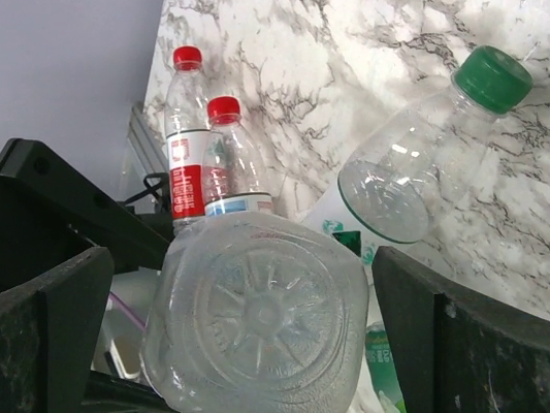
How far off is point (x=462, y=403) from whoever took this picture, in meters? 0.088 m
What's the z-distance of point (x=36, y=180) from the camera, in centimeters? 19.5 cm
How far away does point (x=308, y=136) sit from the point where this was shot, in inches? 15.1 in
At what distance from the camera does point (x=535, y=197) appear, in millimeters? 233 mm
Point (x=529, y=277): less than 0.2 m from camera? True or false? False
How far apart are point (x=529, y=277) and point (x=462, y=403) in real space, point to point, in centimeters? 17.8 cm
